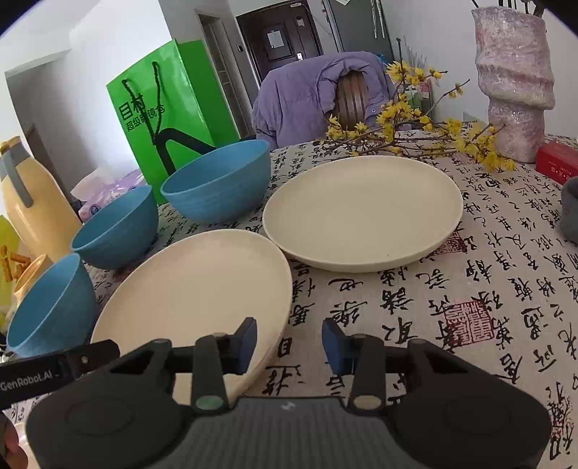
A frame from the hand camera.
Verify: the point at [133, 98] has smaller depth from the camera than the point at [392, 240]. Reply YES or NO. NO
Verify: the point at [295, 198] has smaller depth from the camera than the point at [268, 59]. Reply YES or NO. YES
Verify: the point at [207, 237] has smaller depth from the camera than the point at [363, 386]. Reply YES or NO. NO
Please estimate how far the point at [295, 198] lies from the point at [363, 386]. roughly 26.0cm
Straight-line distance, the point at [268, 59] to the point at [392, 240]? Straight line: 477.9cm.
Along the viewing direction, how far away is the point at [211, 375]? Maybe 6.7cm.
